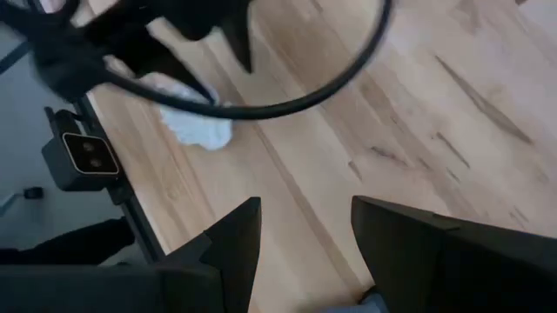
[INFO] direct distance the surface at (232,197)–the surface at (282,157): 2.3 inches
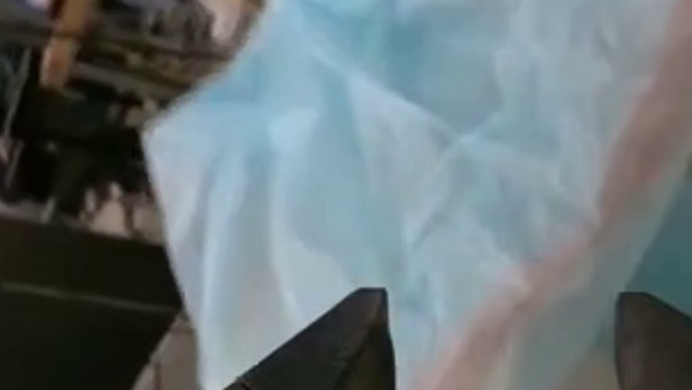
[INFO] direct distance the surface at (330,368)–the surface at (638,334): 1.6 inches
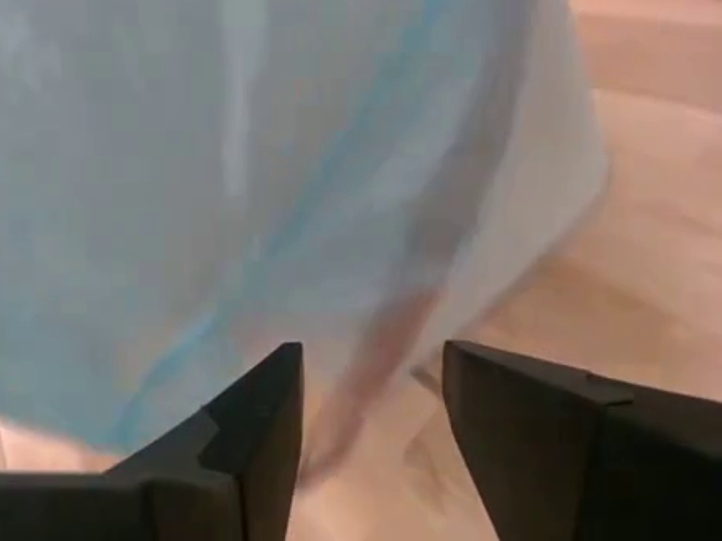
[INFO] direct distance the surface at (564,21)–the surface at (543,134): 2.5 inches
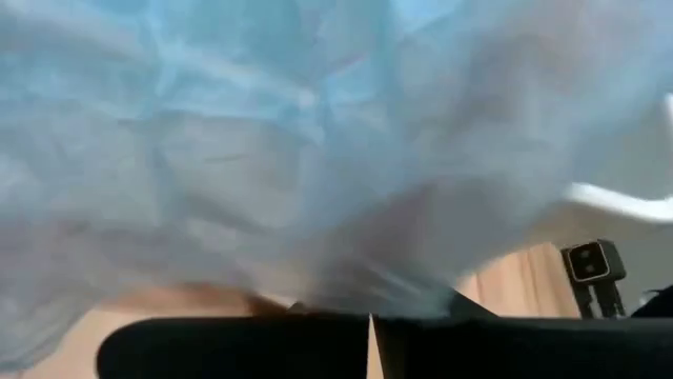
[INFO] direct distance the surface at (538,293)–the surface at (583,287): 2.3 inches
